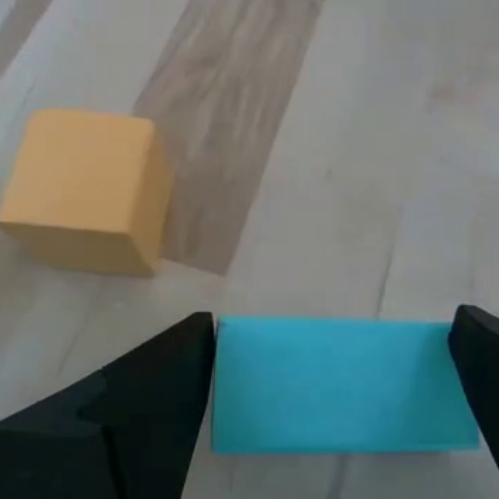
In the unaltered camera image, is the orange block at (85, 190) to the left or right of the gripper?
left
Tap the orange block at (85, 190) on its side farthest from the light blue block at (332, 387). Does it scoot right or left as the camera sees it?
right
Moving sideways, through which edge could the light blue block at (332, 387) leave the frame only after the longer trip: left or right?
left
